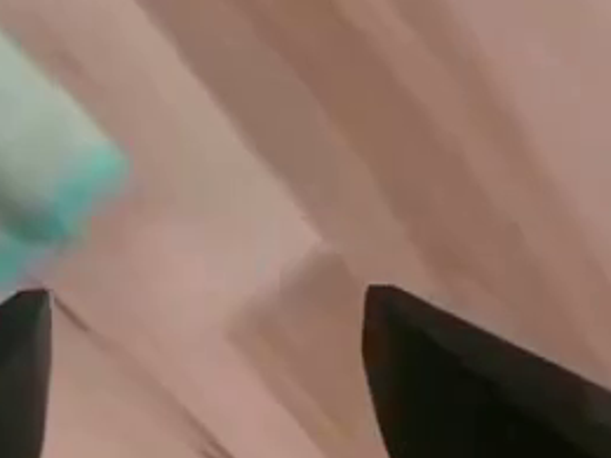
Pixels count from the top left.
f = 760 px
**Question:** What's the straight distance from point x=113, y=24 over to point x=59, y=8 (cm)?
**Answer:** 1.2 cm

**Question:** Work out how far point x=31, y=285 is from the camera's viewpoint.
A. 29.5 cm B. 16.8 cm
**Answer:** B

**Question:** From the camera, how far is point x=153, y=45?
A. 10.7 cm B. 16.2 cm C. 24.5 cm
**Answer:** B

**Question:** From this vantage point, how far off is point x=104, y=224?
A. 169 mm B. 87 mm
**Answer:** A

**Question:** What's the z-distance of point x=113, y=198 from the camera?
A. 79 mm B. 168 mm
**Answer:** B

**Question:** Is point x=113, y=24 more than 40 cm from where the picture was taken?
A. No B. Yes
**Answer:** A

